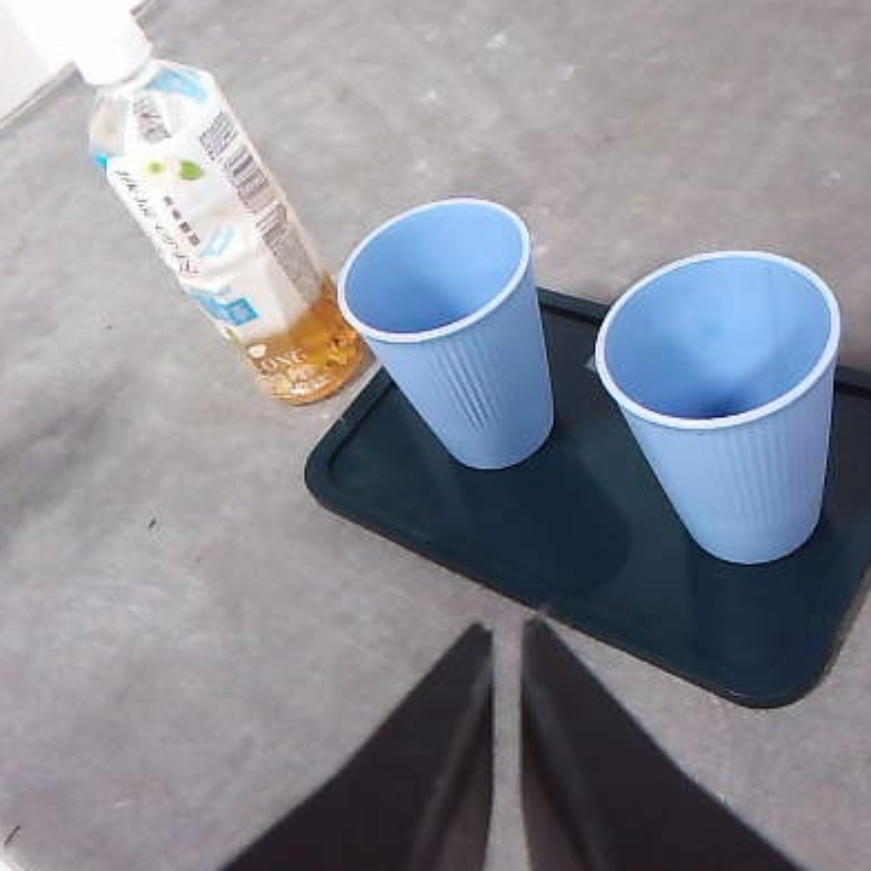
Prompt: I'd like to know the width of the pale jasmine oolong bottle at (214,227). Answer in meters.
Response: Approx. 0.063m

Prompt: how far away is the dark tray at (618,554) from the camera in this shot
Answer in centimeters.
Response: Approx. 42.2cm

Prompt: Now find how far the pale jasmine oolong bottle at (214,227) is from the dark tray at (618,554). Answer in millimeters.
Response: Approx. 230mm

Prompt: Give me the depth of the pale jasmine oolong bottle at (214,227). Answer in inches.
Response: Approx. 17.7in

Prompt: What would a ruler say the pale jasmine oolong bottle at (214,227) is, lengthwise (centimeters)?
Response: Approx. 20.5cm

